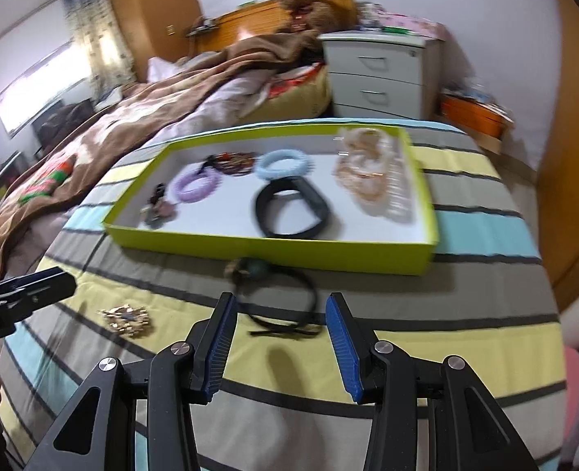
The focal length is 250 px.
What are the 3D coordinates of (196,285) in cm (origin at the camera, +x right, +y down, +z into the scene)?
(-6.8, 3.7, 17.4)

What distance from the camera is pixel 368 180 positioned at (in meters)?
0.176

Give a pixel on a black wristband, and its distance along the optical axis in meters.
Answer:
[292,212], 0.205 meters

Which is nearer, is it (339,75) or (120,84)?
(339,75)

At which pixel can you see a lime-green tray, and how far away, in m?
[265,246], 0.154 m

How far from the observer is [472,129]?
0.778m

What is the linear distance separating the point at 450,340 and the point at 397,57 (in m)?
0.878

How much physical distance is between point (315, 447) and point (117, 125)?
1.057m

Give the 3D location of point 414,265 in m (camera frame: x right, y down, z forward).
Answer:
(0.077, 0.019, 0.142)

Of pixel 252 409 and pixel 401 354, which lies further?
pixel 252 409

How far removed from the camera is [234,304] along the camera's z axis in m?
0.110

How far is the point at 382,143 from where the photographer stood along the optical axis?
0.197 m

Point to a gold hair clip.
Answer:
(126, 318)

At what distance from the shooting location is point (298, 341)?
0.447 feet

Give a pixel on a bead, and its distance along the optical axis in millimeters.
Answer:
[281,294], 159 millimeters

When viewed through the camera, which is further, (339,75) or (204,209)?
(339,75)

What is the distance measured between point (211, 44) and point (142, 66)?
0.752 metres

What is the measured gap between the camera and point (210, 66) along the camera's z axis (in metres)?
1.057

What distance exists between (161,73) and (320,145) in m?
1.951

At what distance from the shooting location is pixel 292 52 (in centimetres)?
87.2

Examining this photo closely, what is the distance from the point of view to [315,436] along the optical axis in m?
0.098
